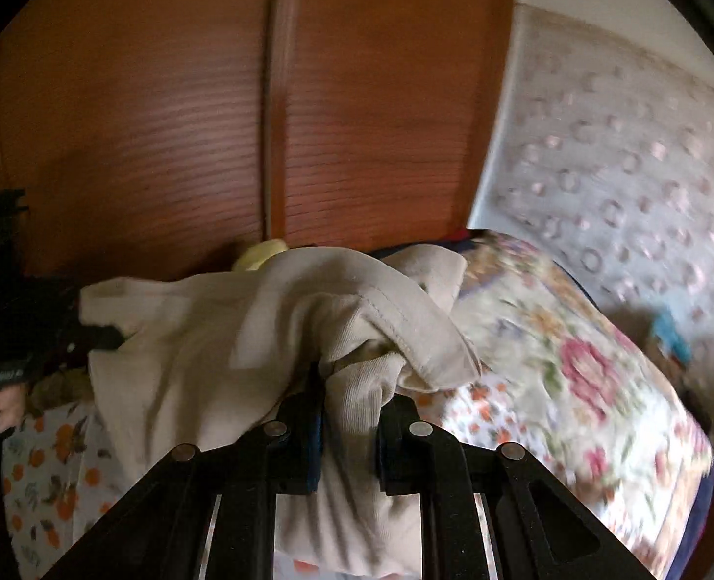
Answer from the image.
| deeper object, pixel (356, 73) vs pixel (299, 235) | Pixel (299, 235) |
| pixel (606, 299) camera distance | 125.5cm |
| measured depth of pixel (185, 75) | 41.6cm |
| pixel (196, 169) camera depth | 56.3cm |
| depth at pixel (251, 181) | 65.7cm |
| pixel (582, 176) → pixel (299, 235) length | 148.4cm |
